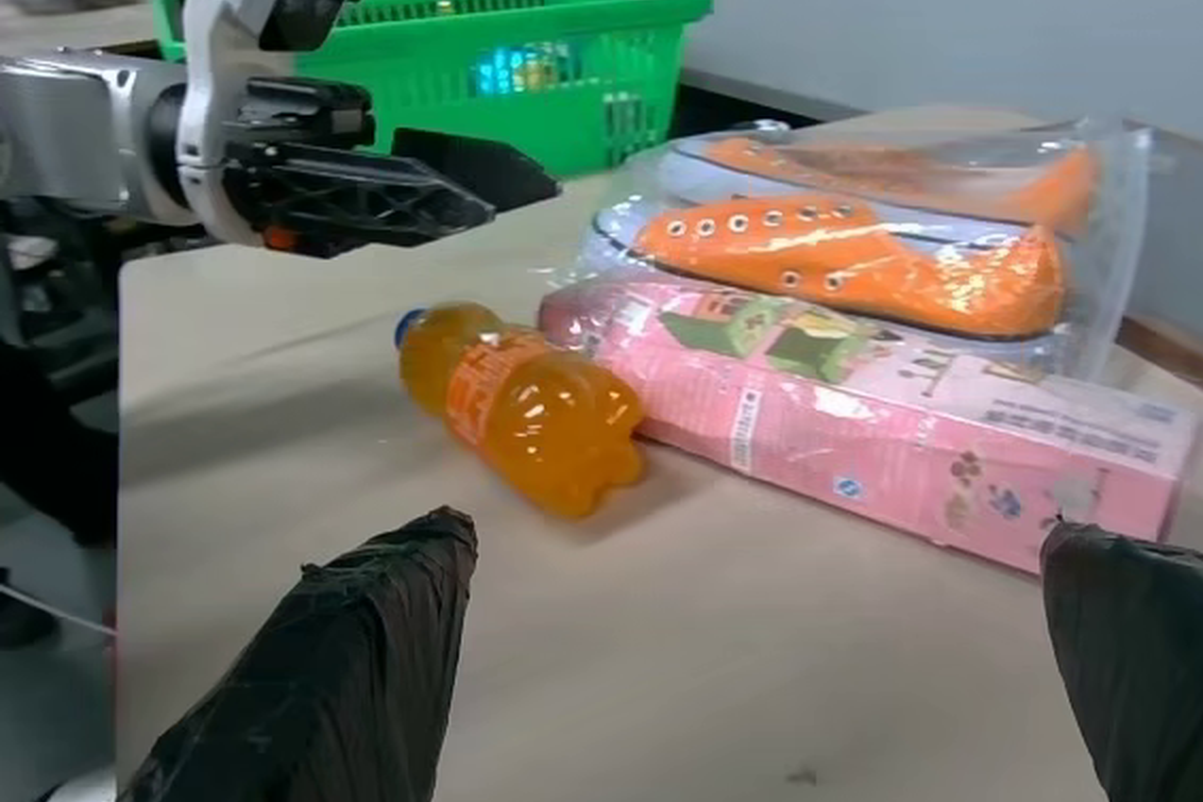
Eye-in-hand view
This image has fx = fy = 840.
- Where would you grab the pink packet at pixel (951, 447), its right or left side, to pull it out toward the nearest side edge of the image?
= right
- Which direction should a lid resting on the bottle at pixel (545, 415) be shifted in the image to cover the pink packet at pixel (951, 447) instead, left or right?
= right
